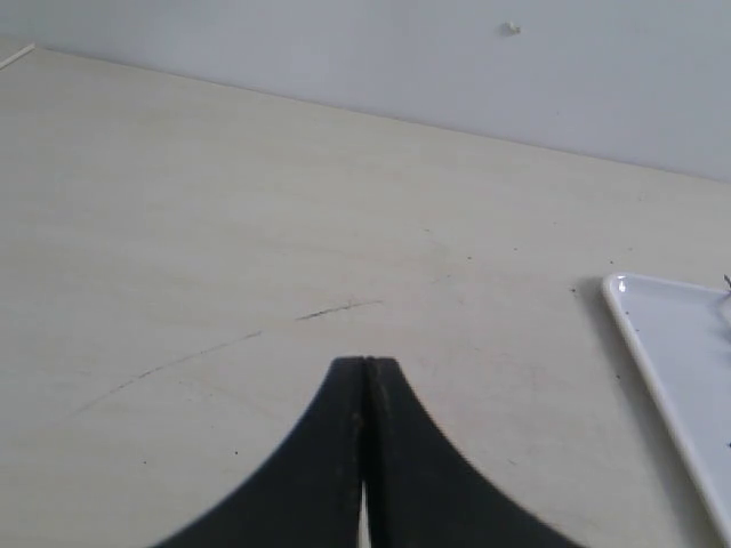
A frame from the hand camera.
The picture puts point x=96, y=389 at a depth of 0.296 meters.
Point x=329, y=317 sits 0.372 meters from the camera.
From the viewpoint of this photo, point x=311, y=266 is 0.412 meters away.
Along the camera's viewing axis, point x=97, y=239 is 0.392 meters out.
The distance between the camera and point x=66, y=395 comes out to 0.290 meters.
